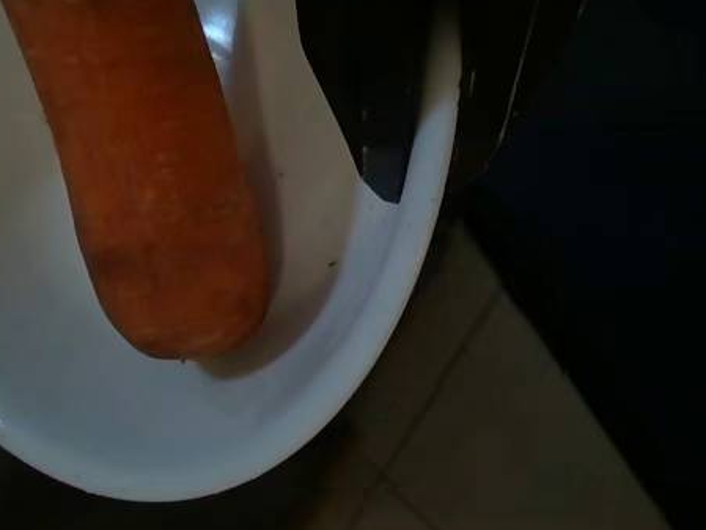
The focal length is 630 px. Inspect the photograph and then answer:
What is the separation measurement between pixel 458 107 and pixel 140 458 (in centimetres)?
8.7

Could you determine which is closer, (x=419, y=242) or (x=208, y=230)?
(x=419, y=242)

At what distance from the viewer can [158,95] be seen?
110 mm

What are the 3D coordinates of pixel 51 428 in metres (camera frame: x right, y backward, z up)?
(-0.059, -0.122, -0.032)

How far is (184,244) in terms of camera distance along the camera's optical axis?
10.8cm

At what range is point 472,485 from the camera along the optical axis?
2.777ft

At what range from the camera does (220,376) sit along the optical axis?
0.410ft

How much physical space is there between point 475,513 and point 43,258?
0.804m

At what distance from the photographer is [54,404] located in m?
0.128

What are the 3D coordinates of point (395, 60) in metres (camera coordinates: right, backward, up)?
(0.005, -0.067, 0.022)

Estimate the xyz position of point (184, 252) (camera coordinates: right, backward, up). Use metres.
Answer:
(-0.029, -0.108, 0.002)

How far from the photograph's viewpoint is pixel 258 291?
0.389 ft

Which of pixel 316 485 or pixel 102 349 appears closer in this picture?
pixel 102 349

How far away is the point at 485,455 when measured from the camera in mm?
833

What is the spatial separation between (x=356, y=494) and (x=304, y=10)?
868 millimetres

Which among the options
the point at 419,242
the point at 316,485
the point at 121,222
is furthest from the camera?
the point at 316,485

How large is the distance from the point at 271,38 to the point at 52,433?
9.3 cm

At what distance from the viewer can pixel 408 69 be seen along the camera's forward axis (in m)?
0.068

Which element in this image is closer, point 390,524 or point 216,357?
point 216,357

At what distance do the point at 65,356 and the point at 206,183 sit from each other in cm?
5.9

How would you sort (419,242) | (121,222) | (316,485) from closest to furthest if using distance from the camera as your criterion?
1. (419,242)
2. (121,222)
3. (316,485)

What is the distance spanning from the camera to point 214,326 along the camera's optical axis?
0.371 ft
